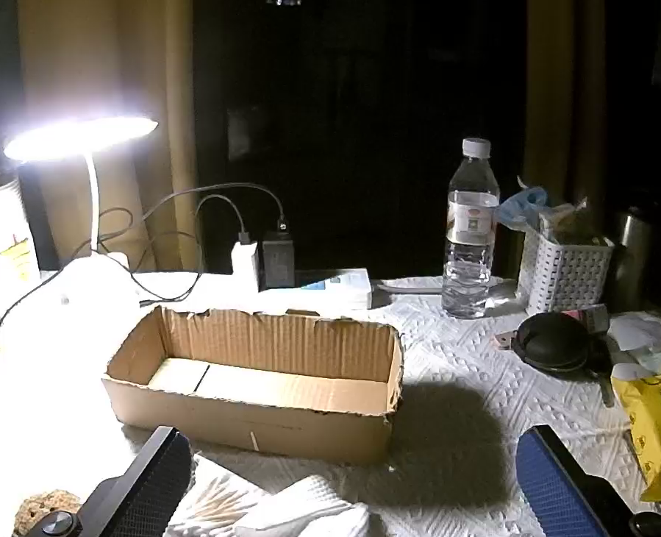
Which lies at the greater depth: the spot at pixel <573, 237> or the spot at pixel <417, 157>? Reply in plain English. In terms of distance to the camera, between the spot at pixel <573, 237> and the spot at pixel <417, 157> the larger belongs to the spot at pixel <417, 157>.
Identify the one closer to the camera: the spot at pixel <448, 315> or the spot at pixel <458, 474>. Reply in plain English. When the spot at pixel <448, 315> and the spot at pixel <458, 474> are compared by distance to the camera, the closer is the spot at pixel <458, 474>.
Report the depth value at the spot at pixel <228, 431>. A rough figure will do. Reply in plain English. The spot at pixel <228, 431> is at a depth of 36 cm.
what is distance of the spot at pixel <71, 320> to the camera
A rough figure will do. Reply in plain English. From the lens, the spot at pixel <71, 320> is about 54 cm away.
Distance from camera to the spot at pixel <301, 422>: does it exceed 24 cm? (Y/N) Y
